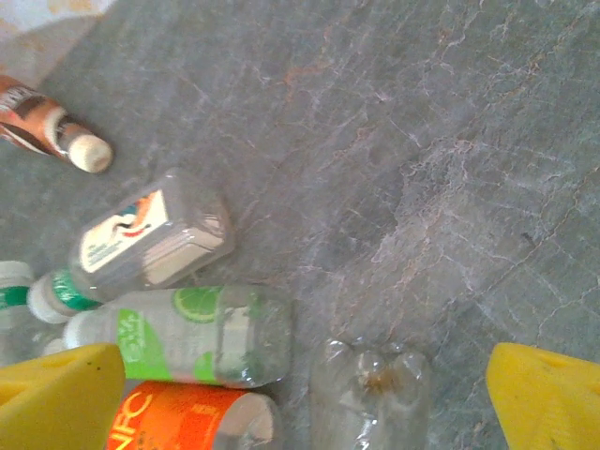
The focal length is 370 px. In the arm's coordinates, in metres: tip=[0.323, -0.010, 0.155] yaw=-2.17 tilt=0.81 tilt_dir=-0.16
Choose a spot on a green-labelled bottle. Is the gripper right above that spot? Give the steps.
Green-labelled bottle: pixel (187, 333)
Spot straight below the gripper: (400, 337)
Error right in the image ≈ -0.105 m
Error up in the image ≈ 0.003 m
Image right, in the arm's axes = (cos(yaw), sin(yaw)) = (cos(-2.17), sin(-2.17)) = (-0.564, -0.826)
Image up, in the arm's axes = (-sin(yaw), cos(yaw)) = (0.826, -0.564)
Move = error right · image right + error up · image up = -0.105 · (-0.564, -0.826) + 0.003 · (0.826, -0.564) = (0.062, 0.085) m
Goal = tip + move = (0.323, -0.010) + (0.062, 0.085) = (0.385, 0.075) m
Distance to move = √(0.062² + 0.085²) = 0.105 m
Lined up (within 0.02 m)? 0.105 ≥ 0.02, so no
